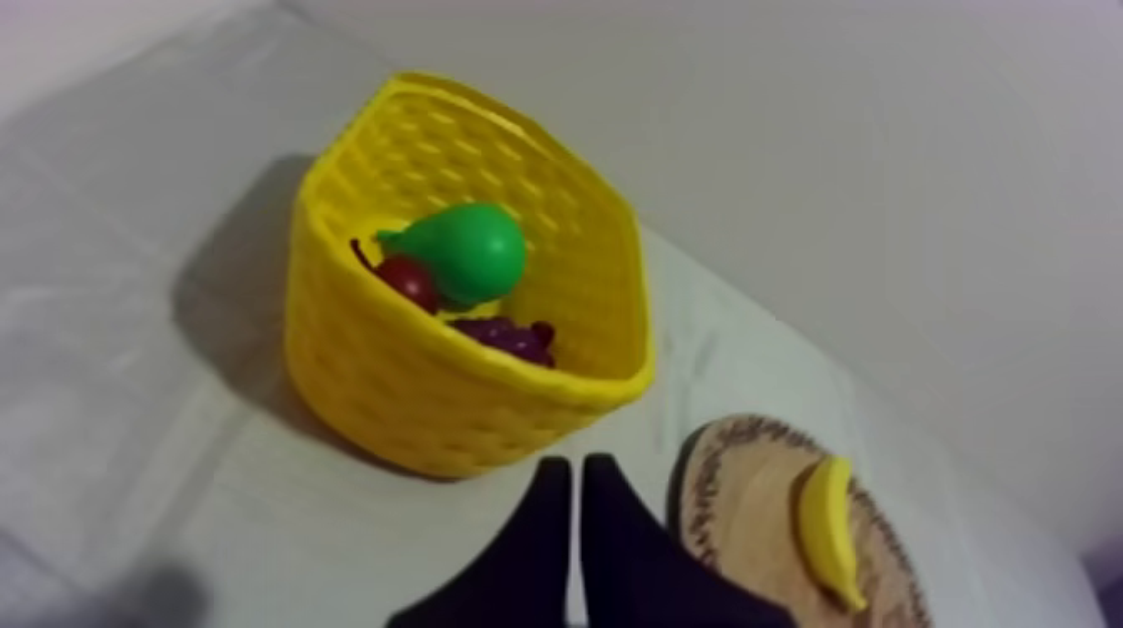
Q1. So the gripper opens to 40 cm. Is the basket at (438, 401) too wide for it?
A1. Nope.

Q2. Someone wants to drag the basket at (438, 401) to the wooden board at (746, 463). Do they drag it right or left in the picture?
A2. Right.

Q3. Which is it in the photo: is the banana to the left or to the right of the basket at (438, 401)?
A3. Right.

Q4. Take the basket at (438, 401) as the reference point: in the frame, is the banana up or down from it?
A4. Down.

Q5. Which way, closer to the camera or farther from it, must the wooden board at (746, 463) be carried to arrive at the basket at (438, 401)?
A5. Closer.

